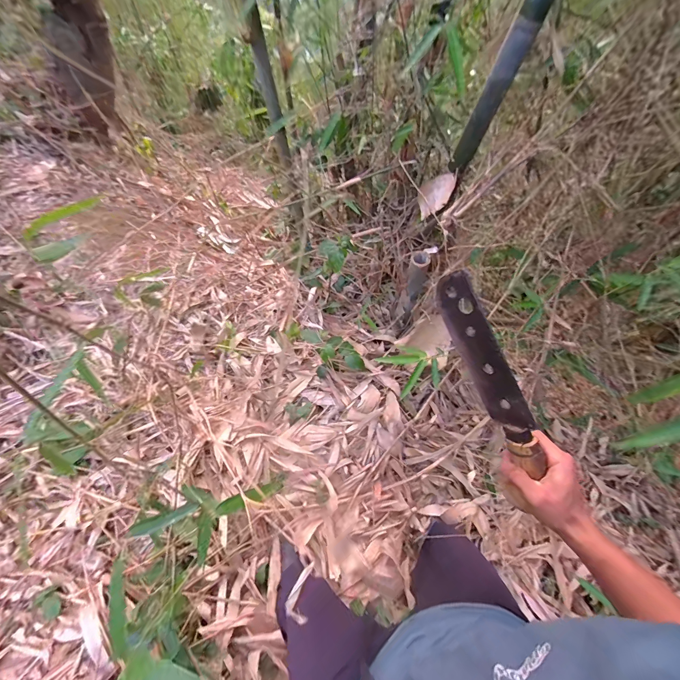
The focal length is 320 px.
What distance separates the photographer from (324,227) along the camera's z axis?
2.006 metres

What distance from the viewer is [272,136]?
151.9 centimetres

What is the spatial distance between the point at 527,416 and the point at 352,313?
1.407 m

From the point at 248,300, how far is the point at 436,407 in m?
1.068

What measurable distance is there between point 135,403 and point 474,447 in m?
1.407

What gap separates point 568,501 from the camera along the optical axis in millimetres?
389

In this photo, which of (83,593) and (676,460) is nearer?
(83,593)

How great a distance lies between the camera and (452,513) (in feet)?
4.198

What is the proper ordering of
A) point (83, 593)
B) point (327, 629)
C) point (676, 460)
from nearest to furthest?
point (327, 629) < point (83, 593) < point (676, 460)

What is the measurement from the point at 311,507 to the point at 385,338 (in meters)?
0.837

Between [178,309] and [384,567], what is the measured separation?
4.570 feet

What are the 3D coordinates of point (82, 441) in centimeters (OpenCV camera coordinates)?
(-99.3, 39.3, 125.1)

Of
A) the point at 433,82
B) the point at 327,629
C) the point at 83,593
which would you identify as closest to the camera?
the point at 327,629

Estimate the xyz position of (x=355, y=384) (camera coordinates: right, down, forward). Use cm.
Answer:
(6.9, 19.6, 142.8)

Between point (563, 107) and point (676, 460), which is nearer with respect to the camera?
point (563, 107)

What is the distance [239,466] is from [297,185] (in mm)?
1425

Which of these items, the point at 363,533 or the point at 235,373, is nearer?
the point at 363,533

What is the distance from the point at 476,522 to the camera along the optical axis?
4.012 ft

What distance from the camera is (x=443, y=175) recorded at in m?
1.368

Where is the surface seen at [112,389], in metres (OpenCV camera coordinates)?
(-0.951, 0.208, 1.356)

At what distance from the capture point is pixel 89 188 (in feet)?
7.048

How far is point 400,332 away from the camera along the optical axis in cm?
161.7

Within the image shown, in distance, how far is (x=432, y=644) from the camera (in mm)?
428
